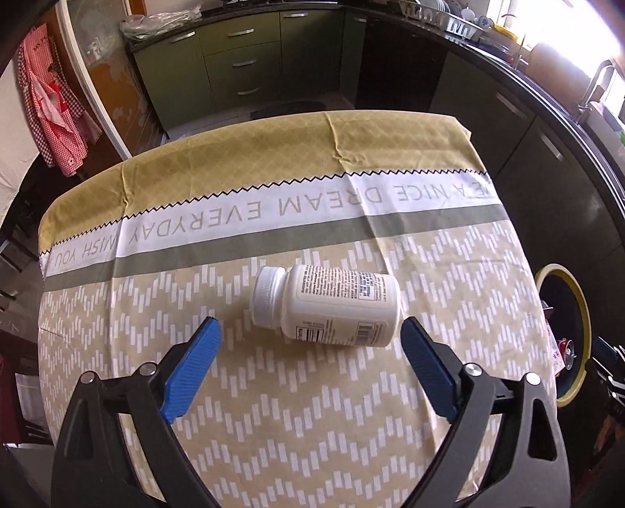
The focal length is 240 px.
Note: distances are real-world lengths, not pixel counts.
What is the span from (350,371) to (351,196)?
14.5 centimetres

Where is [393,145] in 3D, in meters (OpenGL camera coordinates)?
(0.091, 0.121, -0.233)

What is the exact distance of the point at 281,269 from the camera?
0.137 meters

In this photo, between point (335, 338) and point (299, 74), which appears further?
point (299, 74)

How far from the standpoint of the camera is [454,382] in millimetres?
63

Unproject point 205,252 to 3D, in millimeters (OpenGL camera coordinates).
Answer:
(-86, 3, -185)

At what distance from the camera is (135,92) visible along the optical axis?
84.3 centimetres

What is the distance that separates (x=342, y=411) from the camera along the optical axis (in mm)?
136

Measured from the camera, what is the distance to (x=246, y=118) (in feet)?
4.533

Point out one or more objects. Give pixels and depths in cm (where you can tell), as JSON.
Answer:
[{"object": "bin", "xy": [578, 313]}, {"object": "patterned tablecloth", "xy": [274, 410], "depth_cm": 13.5}, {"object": "white pill bottle", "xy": [328, 305], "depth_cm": 12.3}]

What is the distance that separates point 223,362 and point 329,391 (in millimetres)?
76

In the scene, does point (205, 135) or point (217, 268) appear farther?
point (205, 135)

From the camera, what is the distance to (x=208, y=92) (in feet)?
3.787

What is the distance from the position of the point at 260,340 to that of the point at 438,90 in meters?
0.975

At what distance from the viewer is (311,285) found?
0.127 meters

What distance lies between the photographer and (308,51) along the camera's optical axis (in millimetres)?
1091

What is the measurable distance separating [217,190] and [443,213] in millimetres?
219

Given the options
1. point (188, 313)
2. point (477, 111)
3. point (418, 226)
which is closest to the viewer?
point (188, 313)
